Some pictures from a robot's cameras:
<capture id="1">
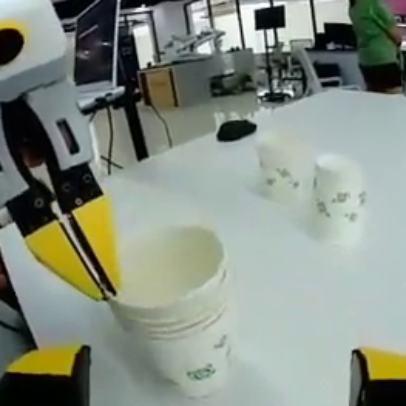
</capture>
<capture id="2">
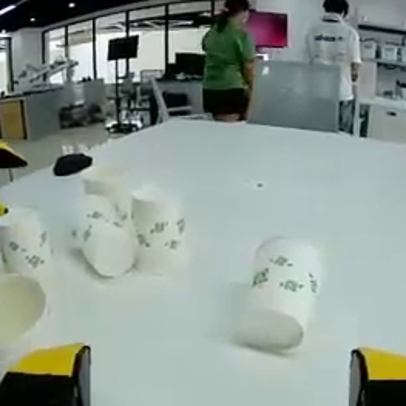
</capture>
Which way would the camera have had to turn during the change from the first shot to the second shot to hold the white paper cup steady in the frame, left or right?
Left

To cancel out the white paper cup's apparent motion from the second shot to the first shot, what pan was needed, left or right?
Right

